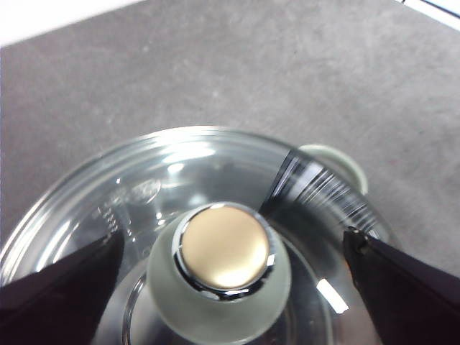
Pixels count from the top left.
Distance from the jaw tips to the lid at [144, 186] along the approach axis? ~112 millimeters
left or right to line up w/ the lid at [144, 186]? Left
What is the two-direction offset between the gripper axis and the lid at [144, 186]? Left by 68 millimeters / down by 24 millimeters
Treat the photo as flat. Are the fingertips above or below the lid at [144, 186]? Below
